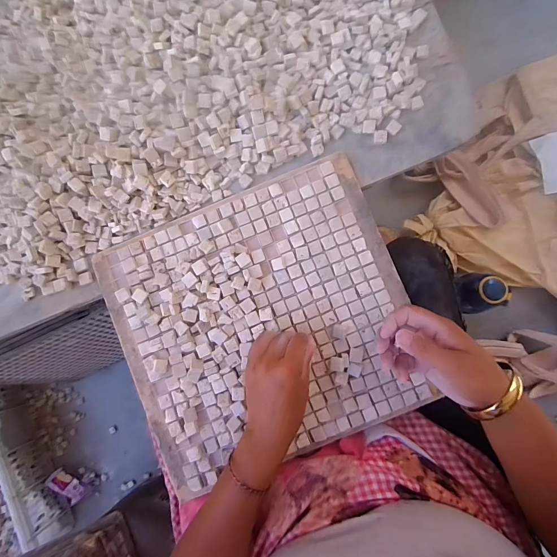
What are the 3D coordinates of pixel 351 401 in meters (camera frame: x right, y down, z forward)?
(0.087, 0.147, 0.386)

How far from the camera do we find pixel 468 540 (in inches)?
11.07

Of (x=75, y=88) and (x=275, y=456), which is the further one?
(x=75, y=88)

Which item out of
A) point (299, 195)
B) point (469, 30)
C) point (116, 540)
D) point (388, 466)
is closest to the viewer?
point (388, 466)

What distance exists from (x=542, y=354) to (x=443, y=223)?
1.282ft

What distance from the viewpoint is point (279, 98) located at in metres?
0.400

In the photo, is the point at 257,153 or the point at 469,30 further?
the point at 469,30

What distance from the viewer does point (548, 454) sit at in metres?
0.305

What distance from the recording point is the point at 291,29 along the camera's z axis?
0.412 m

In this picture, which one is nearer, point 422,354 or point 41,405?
point 422,354

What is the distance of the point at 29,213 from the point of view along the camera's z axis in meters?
0.408

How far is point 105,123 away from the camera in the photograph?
1.344ft

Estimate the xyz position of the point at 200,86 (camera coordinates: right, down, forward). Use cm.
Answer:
(-9.5, -23.5, 39.8)

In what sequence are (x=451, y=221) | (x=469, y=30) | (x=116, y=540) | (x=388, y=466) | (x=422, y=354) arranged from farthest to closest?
(x=469, y=30) → (x=451, y=221) → (x=116, y=540) → (x=388, y=466) → (x=422, y=354)

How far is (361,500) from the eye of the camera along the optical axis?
32.2cm

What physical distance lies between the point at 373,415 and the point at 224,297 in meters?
0.226

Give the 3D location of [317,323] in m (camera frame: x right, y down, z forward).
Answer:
(0.047, 0.055, 0.396)

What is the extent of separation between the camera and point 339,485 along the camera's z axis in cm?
33.4

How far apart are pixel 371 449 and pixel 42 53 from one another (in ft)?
2.169

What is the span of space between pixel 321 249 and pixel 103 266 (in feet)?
0.935

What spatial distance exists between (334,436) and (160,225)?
34.1 centimetres

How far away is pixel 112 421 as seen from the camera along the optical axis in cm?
87.5

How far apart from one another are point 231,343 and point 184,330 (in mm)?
63
